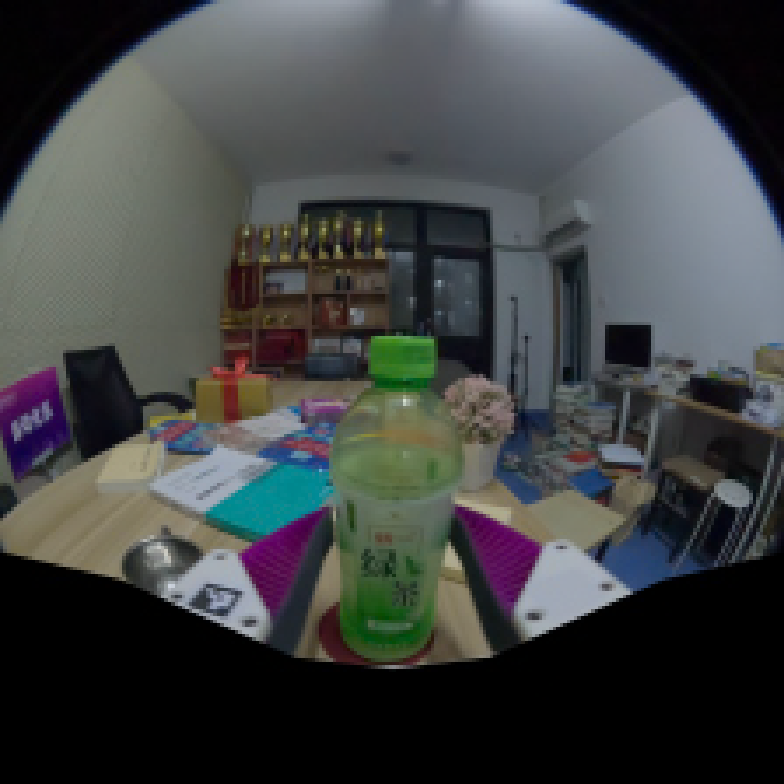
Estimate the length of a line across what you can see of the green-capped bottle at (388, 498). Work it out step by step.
Real size ≈ 4.6 cm
Edge pixels: (337, 498), (453, 498)
Size in pixels = 453 - 337 = 116 px
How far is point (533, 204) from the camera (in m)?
3.253
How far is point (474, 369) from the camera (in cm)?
357.5
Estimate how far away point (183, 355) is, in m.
2.129
